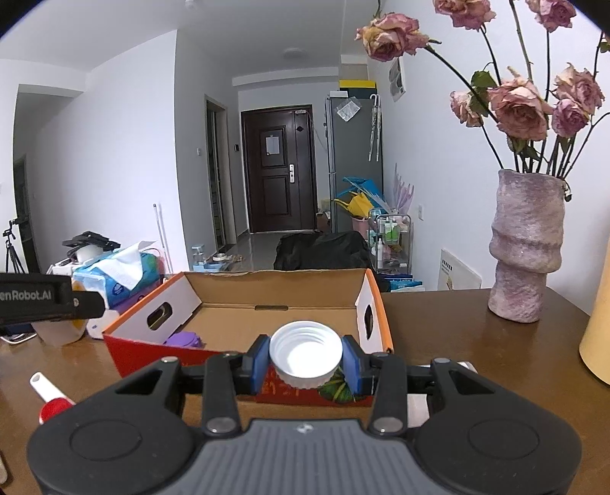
Input: Can you tell me whether the point at (333,174) or the point at (288,287) is closer to the camera? Reply in plain English.
Output: The point at (288,287) is the nearer one.
Input: What's the distance from my viewpoint to the point at (408,239)? Reply in plain English.
Output: Roughly 1.82 meters.
Input: What's the camera's distance to the point at (458,162)? Reply in plain English.
Output: Maybe 1.07 meters.
Input: Roughly how far is the point at (408,239) from the point at (458,162) in the actual scene? Reply in plain English.
Output: About 0.80 meters apart.
